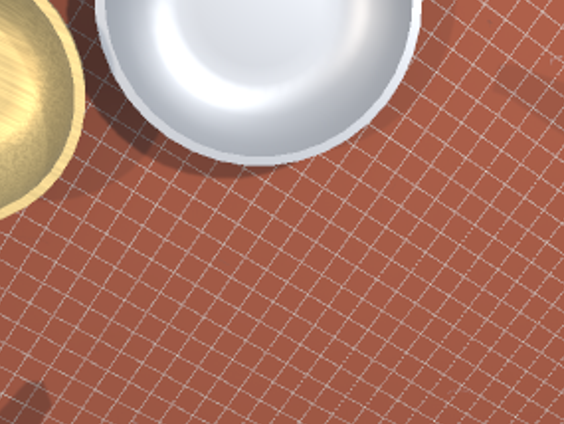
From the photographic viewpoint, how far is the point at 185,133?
25.0 centimetres

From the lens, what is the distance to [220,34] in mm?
255

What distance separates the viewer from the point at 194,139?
0.25 metres

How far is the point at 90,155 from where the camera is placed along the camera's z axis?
269mm

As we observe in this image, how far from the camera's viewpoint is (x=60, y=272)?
281 mm

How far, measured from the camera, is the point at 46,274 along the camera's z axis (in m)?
0.28

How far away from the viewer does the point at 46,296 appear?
0.28 meters

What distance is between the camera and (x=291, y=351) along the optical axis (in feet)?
0.98

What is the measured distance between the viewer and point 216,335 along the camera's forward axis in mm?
294
